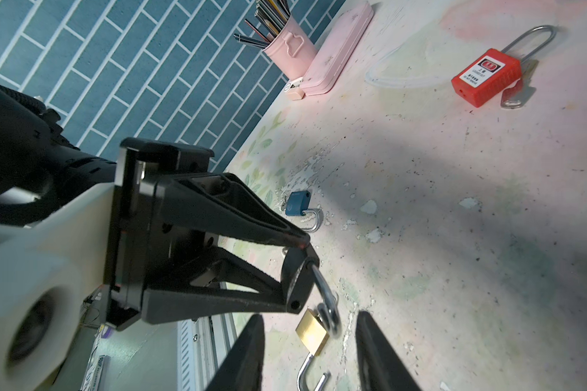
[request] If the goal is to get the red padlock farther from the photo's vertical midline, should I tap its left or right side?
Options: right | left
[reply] left
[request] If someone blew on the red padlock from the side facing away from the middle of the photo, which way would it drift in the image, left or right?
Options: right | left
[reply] left
